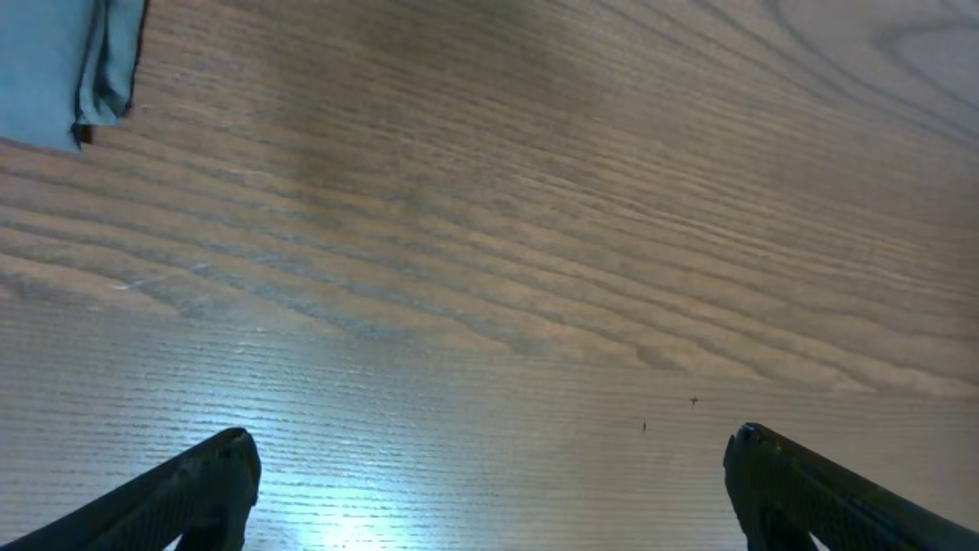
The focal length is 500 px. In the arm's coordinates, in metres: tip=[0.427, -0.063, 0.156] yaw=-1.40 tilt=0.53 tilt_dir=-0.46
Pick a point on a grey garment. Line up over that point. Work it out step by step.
Grey garment: at (69, 39)
Going straight down, the gripper lands at: (383, 331)
Gap right in the image ~ -0.124 m
Gap up in the image ~ 0.123 m
Image right, in the arm's axes = (cos(yaw), sin(yaw)) = (cos(-1.40), sin(-1.40)) = (0.170, -0.985)
Image up, in the arm's axes = (-sin(yaw), cos(yaw)) = (0.985, 0.170)
Move = gap right * image right + gap up * image up = -0.124 * (0.170, -0.985) + 0.123 * (0.985, 0.170) = (0.100, 0.143) m
New position = tip + move = (0.427, -0.063) + (0.100, 0.143) = (0.527, 0.080) m
Distance to move = sqrt(0.100**2 + 0.143**2) = 0.174 m
Lined up before moving (within 0.02 m)? 0.174 >= 0.02, so no
